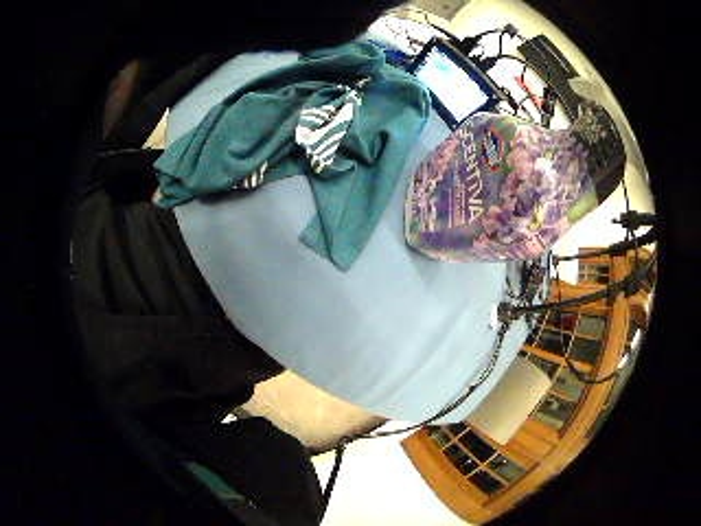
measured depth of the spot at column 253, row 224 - 0.138 m
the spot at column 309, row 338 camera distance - 0.149 m
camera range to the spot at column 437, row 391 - 0.189 m
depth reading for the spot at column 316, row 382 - 0.150 m
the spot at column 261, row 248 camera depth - 0.140 m
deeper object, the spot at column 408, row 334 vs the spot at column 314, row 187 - The spot at column 408, row 334
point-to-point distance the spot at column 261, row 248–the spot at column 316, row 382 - 0.153 m
